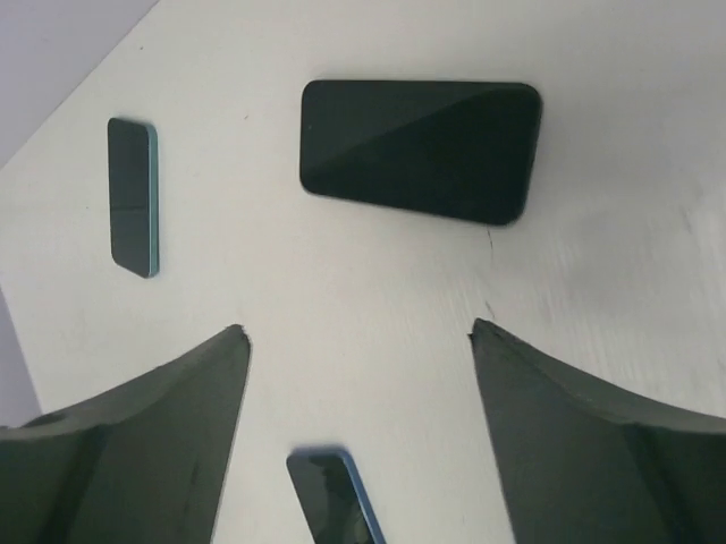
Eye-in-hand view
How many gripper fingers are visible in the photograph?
Two gripper fingers.
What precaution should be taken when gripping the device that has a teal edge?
Grip its edges gently, avoiding the screen.
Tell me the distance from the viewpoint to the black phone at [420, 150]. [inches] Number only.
9.8
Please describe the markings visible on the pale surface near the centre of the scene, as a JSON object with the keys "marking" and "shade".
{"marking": "thin, short streaks", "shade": "dark"}
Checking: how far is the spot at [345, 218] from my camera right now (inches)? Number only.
11.6
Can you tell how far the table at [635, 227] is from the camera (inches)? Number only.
7.9
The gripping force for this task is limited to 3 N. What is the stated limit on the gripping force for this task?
3 N.
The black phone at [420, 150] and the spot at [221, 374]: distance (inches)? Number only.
7.0
